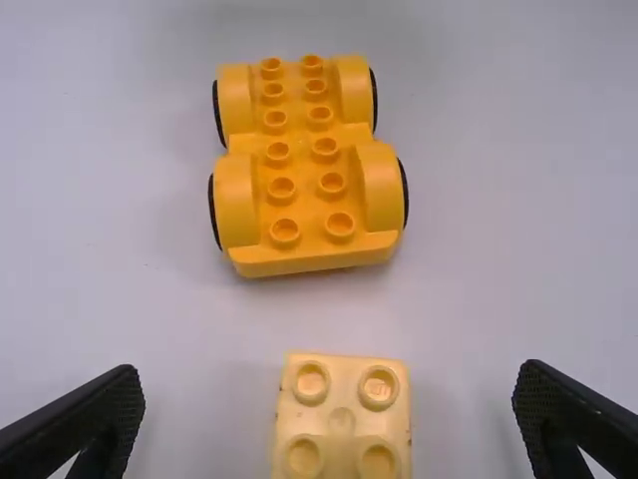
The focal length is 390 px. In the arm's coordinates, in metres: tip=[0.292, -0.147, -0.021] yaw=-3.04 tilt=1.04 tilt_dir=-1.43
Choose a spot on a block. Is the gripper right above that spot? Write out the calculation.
Block: at (342, 424)
Spot straight below the gripper: (329, 384)
Gap right in the image ≈ 0.003 m
Gap up in the image ≈ -0.009 m
Image right, in the arm's axes = (cos(yaw), sin(yaw)) = (cos(-3.04), sin(-3.04)) = (-0.995, -0.101)
Image up, in the arm's axes = (-sin(yaw), cos(yaw)) = (0.101, -0.995)
Move = gap right × image right + gap up × image up = 0.003 × (-0.995, -0.101) + (-0.009) × (0.101, -0.995) = (-0.004, 0.009) m
Goal = tip + move = (0.292, -0.147) + (-0.004, 0.009) = (0.288, -0.138) m
Length of the move = √((-0.004)² + 0.009²) = 0.010 m
Lined up (within 0.02 m)? 0.010 < 0.02, so yes
